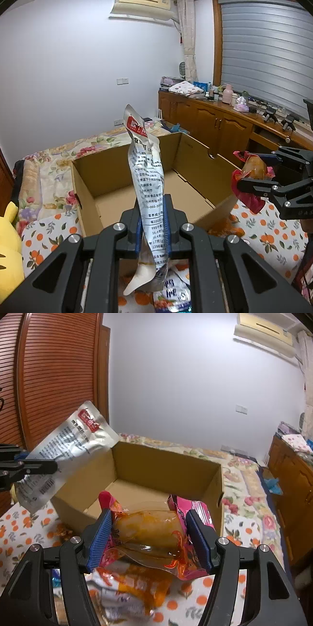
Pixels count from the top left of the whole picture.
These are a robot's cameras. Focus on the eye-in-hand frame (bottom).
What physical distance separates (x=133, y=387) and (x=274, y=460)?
222.6 centimetres

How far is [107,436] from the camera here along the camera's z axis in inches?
7.84

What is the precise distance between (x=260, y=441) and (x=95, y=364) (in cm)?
219.0

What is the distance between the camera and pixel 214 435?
1.935 metres

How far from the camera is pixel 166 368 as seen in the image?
5.382 feet

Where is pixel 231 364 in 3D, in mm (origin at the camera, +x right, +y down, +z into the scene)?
(970, -1334, 1347)

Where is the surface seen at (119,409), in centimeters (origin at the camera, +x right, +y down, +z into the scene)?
(-57.4, -94.2, 214.2)

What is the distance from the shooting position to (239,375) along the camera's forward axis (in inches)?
54.65

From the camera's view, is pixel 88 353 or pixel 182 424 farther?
pixel 182 424

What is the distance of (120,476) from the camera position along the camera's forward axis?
0.443 meters

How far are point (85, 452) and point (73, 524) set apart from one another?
14.9cm

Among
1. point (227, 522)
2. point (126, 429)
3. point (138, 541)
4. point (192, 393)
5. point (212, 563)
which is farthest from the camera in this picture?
point (126, 429)

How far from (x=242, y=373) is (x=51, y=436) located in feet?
6.904

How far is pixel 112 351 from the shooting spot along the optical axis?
5.420 ft

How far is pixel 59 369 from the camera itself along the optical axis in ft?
2.122

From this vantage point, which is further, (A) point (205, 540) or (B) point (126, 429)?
(B) point (126, 429)

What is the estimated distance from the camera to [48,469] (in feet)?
0.486
